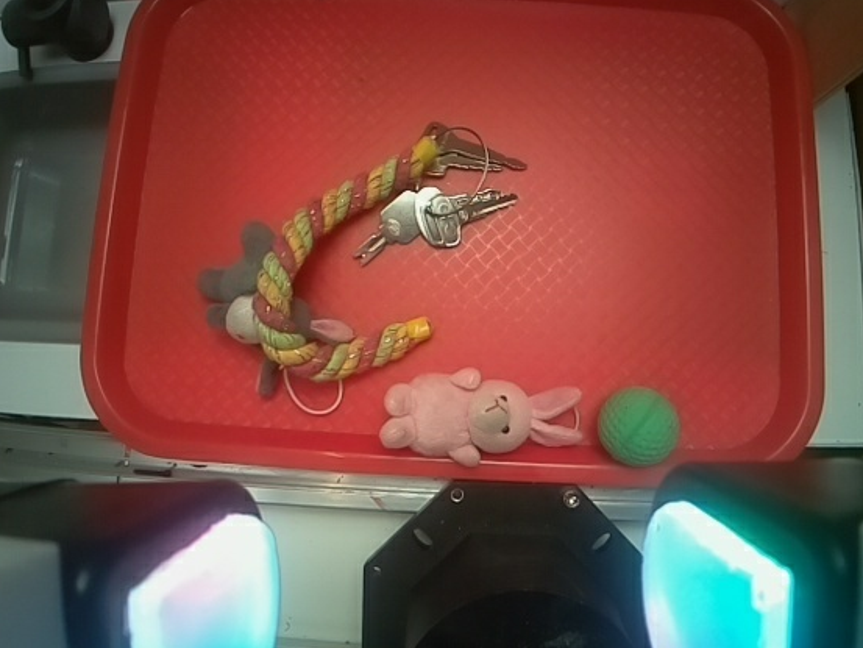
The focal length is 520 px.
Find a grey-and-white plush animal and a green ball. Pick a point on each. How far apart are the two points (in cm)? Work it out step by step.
Grey-and-white plush animal: at (228, 280), depth ≈ 26.6 cm
Green ball: at (637, 423), depth ≈ 26.1 cm
Difference in the image plane ≈ 22.4 cm
Depth difference = 26.6 - 26.1 = 0.5 cm
Total distance = √(difference in the image plane² + depth difference²) = √(22.4² + 0.5²) = 22.4 cm
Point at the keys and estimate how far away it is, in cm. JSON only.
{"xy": [433, 216], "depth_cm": 29.4}
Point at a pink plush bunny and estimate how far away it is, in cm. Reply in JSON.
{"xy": [472, 411], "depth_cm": 26.6}
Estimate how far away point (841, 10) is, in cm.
25.4
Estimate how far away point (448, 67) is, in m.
0.308
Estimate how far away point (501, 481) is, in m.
0.276
